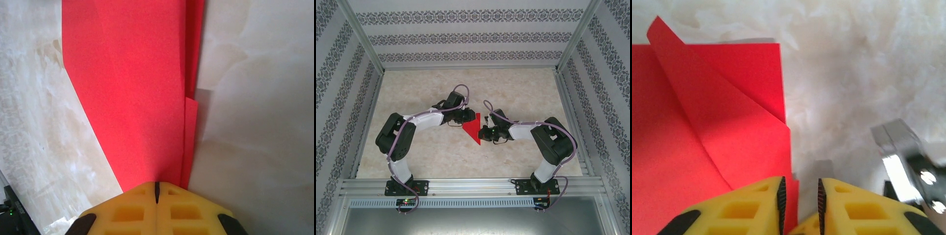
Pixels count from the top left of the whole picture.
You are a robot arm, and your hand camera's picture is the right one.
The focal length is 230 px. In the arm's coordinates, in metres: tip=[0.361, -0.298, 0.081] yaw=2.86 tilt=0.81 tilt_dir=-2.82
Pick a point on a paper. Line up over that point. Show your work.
Paper: at (707, 127)
Where the gripper would land: (737, 157)
Offset right in the picture ≈ -0.018 m
Offset up in the picture ≈ 0.020 m
Picture right, in the arm's axes = (cos(yaw), sin(yaw)) = (cos(2.86), sin(2.86)) = (-0.961, 0.278)
Picture up, in the arm's axes = (-sin(yaw), cos(yaw)) = (-0.278, -0.961)
Move = offset right * picture right + offset up * picture up = -0.018 * (-0.961, 0.278) + 0.020 * (-0.278, -0.961) = (0.012, -0.024) m
Goal = tip + move = (0.361, -0.298) + (0.012, -0.024) = (0.373, -0.322) m
Length of the move = sqrt(0.012^2 + (-0.024)^2) = 0.027 m
Lined up before moving (within 0.02 m)? 0.027 >= 0.02, so no
